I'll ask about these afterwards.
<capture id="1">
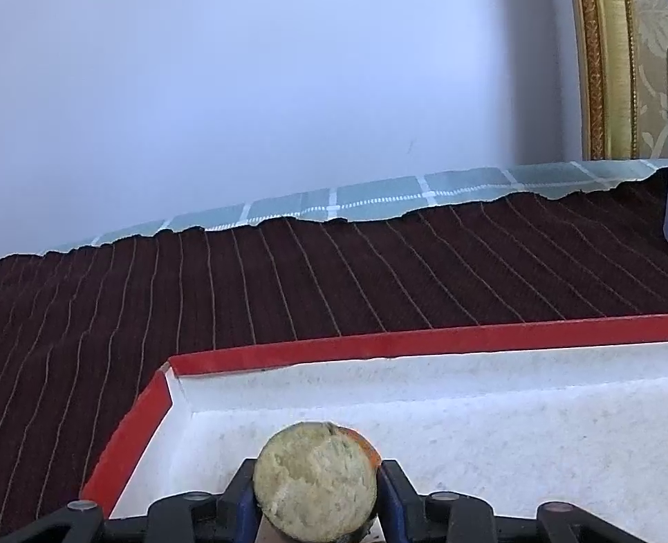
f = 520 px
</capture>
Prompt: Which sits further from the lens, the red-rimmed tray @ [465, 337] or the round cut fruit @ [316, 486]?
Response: The red-rimmed tray

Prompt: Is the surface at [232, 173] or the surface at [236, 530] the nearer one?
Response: The surface at [236, 530]

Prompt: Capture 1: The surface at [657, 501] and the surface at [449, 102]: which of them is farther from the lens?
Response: The surface at [449, 102]

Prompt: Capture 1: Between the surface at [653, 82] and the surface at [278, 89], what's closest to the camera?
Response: The surface at [653, 82]

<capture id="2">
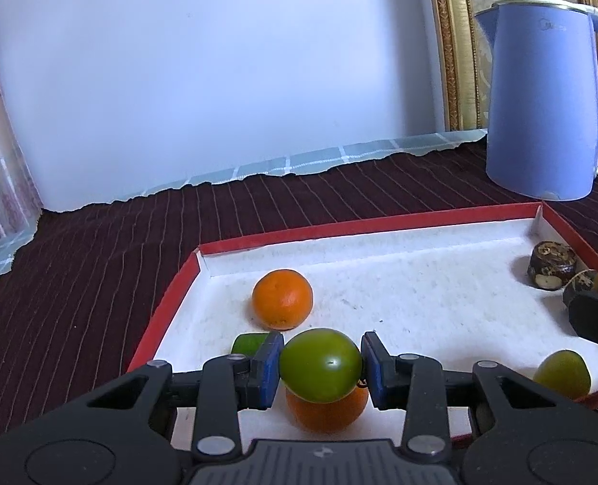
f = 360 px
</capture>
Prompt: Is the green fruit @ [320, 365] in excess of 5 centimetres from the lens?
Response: Yes

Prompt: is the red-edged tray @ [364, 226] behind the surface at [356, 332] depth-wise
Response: Yes

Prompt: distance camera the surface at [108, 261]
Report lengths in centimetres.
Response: 40.7 centimetres

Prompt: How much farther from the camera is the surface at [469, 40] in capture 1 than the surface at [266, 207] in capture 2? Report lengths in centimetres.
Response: 23.1 centimetres

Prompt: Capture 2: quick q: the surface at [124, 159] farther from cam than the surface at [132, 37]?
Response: Yes

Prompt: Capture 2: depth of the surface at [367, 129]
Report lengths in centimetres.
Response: 81.1 centimetres

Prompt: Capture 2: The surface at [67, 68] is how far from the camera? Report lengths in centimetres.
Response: 76.1 centimetres

